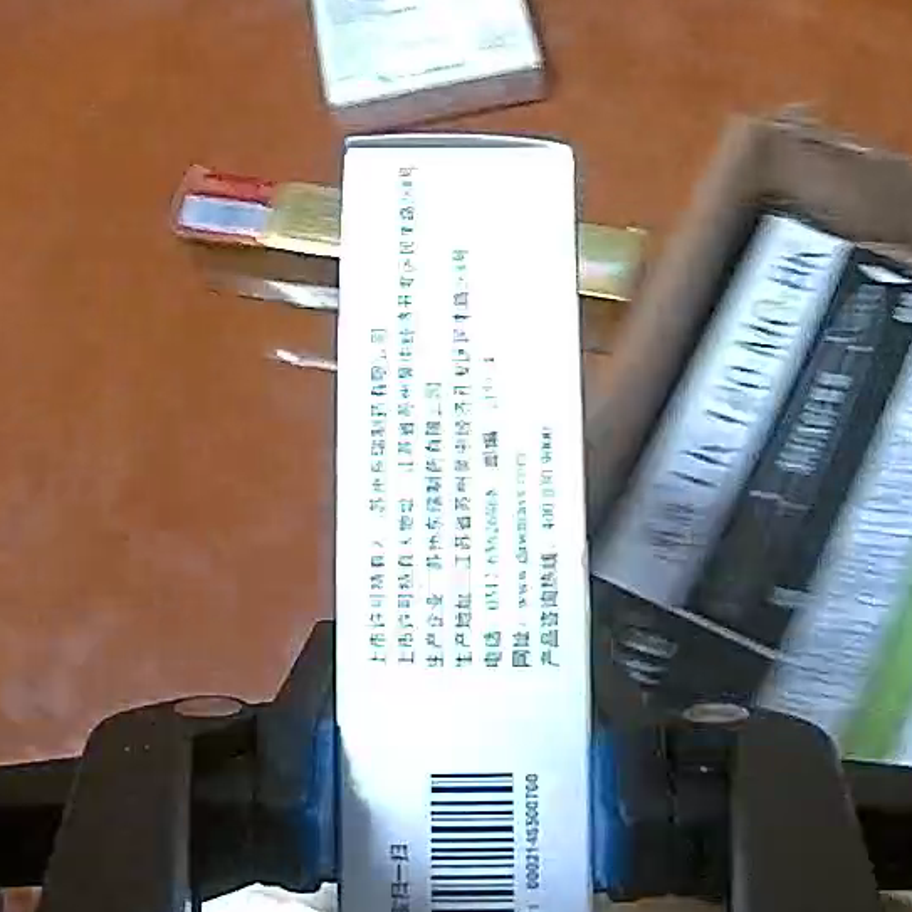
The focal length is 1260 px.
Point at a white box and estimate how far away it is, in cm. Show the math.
Position in the image: (464, 499)
Edges: (336, 568), (587, 568)
Size in the image = 587 - 336 = 251 px
True size ≈ 2.1 cm
Distance = focal length * true size / size in the image = 1260 * 2.1 / 251 = 10.5 cm
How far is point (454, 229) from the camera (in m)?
0.111
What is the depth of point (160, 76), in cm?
44.0
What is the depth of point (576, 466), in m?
0.106
